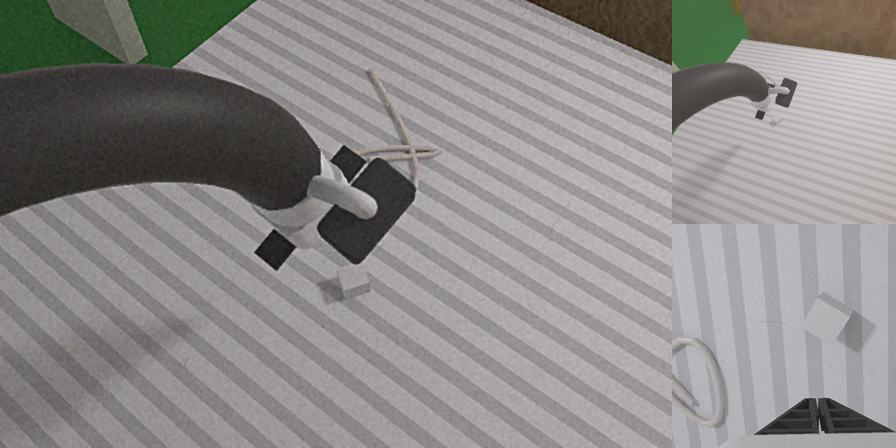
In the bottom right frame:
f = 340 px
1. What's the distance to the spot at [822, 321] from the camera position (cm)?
Approximately 22.1 cm.
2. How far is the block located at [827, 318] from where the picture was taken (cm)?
Approximately 21.9 cm.
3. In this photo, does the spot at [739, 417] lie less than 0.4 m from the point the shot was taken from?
Yes.
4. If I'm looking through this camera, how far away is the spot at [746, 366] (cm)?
Approximately 27.3 cm.
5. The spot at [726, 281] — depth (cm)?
Approximately 25.3 cm.
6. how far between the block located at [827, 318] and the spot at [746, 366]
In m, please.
Approximately 0.087 m.
